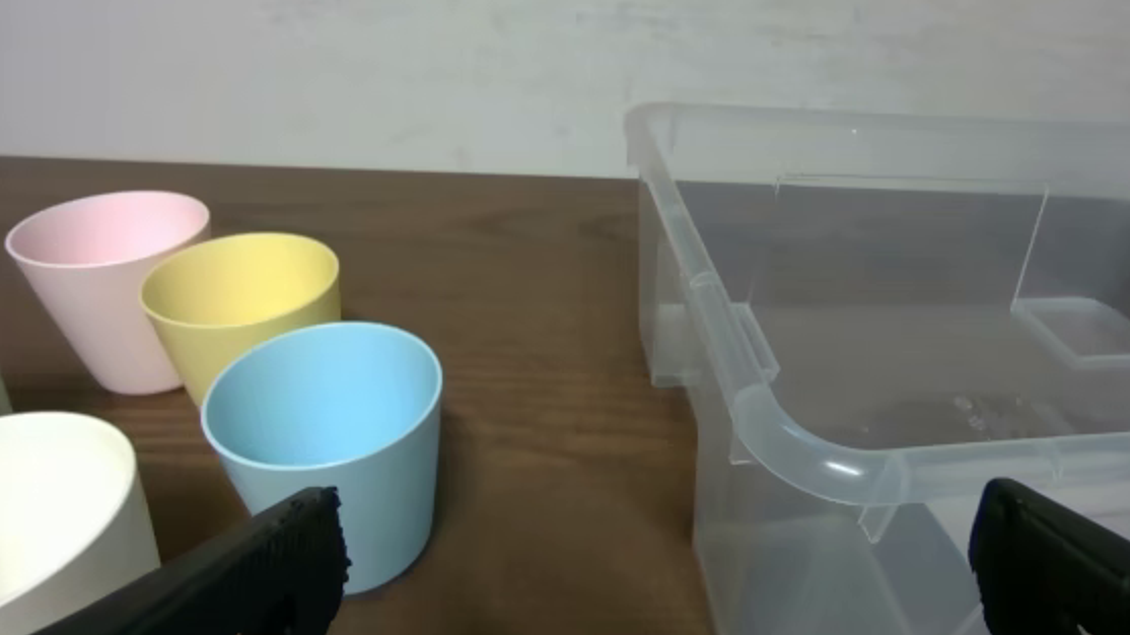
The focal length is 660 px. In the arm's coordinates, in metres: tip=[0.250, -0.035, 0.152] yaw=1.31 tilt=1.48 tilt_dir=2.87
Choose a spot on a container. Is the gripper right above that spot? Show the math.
Container: at (922, 335)
Spot straight below the gripper: below the image
Gap right in the image ≈ 0.202 m
Gap up in the image ≈ 0.291 m
Image right, in the arm's axes = (cos(yaw), sin(yaw)) = (cos(1.31), sin(1.31)) = (0.258, 0.966)
Image up, in the arm's axes = (-sin(yaw), cos(yaw)) = (-0.966, 0.258)
Move = gap right · image right + gap up · image up = 0.202 · (0.258, 0.966) + 0.291 · (-0.966, 0.258) = (-0.229, 0.270) m
Target = tip + move = (0.250, -0.035) + (-0.229, 0.270) = (0.021, 0.235) m
Length of the move = √((-0.229)² + 0.270²) = 0.354 m
Lined up (within 0.02 m)? 0.354 ≥ 0.02, so no
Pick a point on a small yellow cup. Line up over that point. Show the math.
Small yellow cup: at (238, 291)
Spot straight below the gripper: below the image
Gap right in the image ≈ -0.183 m
Gap up in the image ≈ 0.202 m
Image right, in the arm's axes = (cos(yaw), sin(yaw)) = (cos(1.31), sin(1.31)) = (0.258, 0.966)
Image up, in the arm's axes = (-sin(yaw), cos(yaw)) = (-0.966, 0.258)
Move = gap right · image right + gap up · image up = -0.183 · (0.258, 0.966) + 0.202 · (-0.966, 0.258) = (-0.242, -0.125) m
Target = tip + move = (0.250, -0.035) + (-0.242, -0.125) = (0.008, -0.160) m
Length of the move = √((-0.242)² + (-0.125)²) = 0.272 m
Lined up to begin with (within 0.02 m)? 0.272 ≥ 0.02, so no
